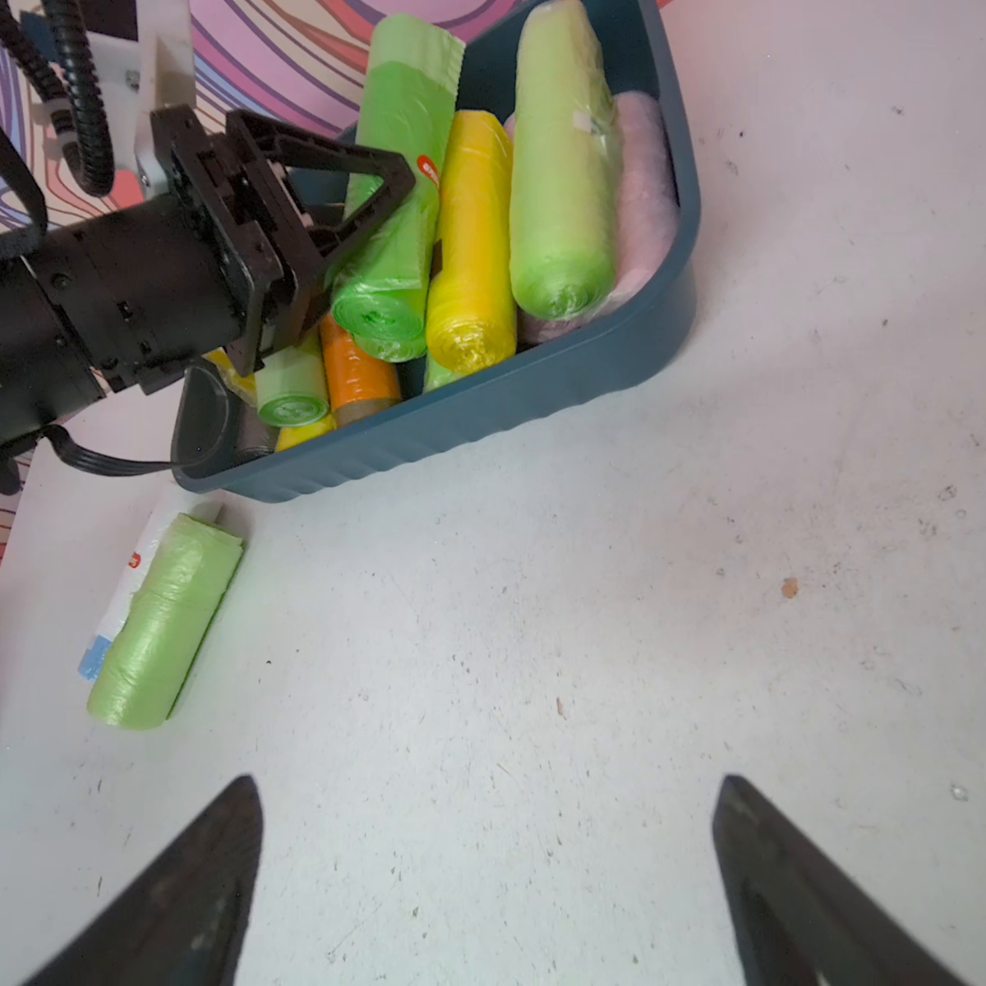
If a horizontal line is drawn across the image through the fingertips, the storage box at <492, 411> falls above it.
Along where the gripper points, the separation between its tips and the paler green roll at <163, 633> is 23.5 centimetres.
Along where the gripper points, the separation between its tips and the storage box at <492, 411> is 20.9 centimetres.
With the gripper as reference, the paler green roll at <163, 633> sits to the left.
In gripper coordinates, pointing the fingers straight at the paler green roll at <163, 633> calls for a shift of 22.3 centimetres left and 16.2 centimetres down.
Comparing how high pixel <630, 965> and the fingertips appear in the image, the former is lower.
